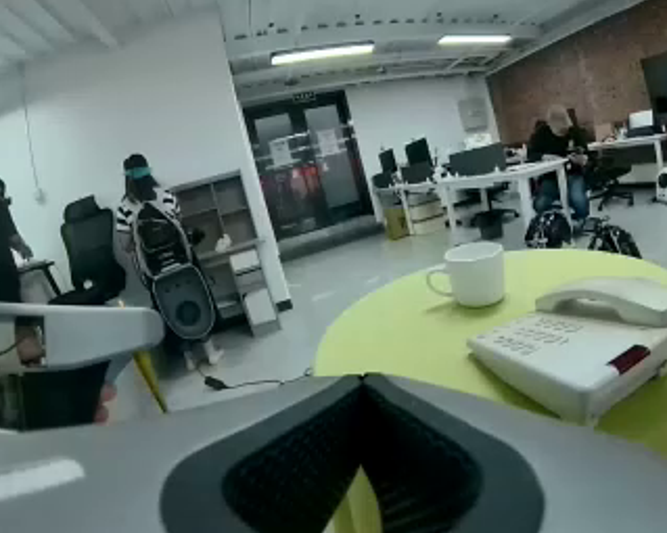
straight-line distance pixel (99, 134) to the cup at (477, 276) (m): 3.02
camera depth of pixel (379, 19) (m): 3.03
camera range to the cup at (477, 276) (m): 0.47
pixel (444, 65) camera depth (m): 4.45
